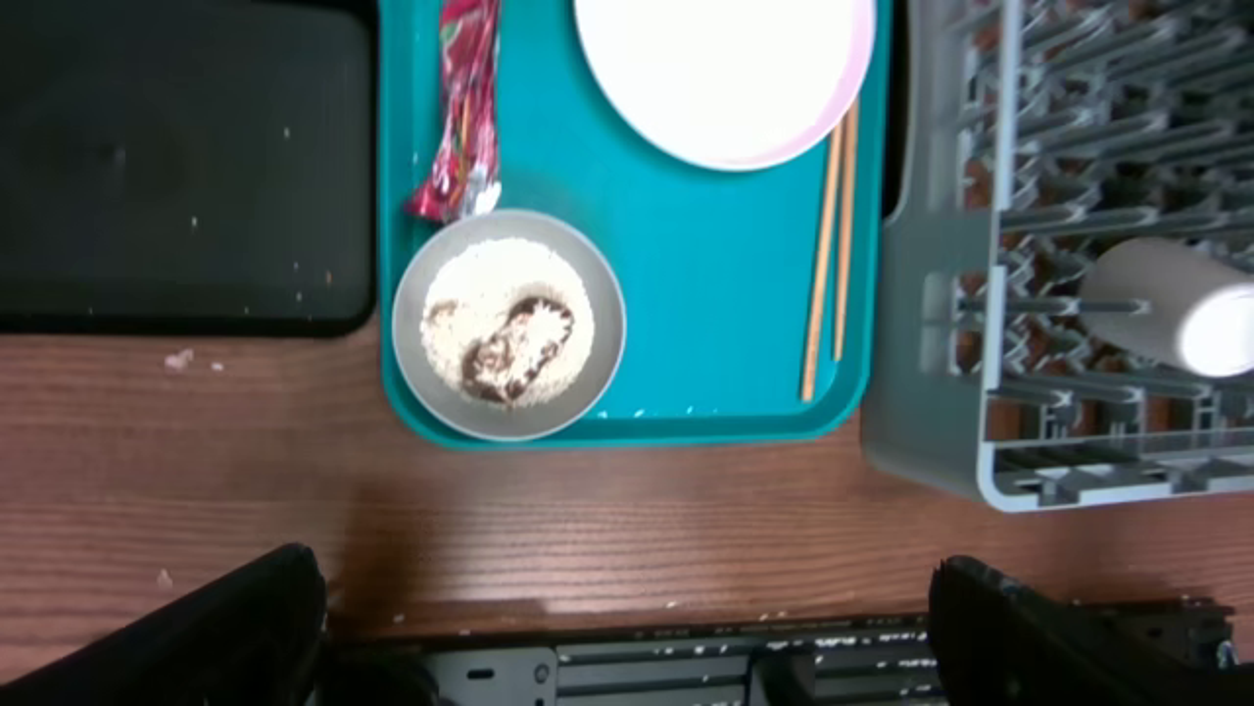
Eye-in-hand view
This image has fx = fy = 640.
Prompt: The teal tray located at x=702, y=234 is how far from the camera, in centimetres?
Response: I'd estimate 39.8 centimetres.

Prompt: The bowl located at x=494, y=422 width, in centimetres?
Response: 12.1 centimetres, roughly.

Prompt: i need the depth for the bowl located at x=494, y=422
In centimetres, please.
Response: The depth is 34.4 centimetres.

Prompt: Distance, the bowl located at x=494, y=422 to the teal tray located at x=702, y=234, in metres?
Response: It comes to 0.171 metres.

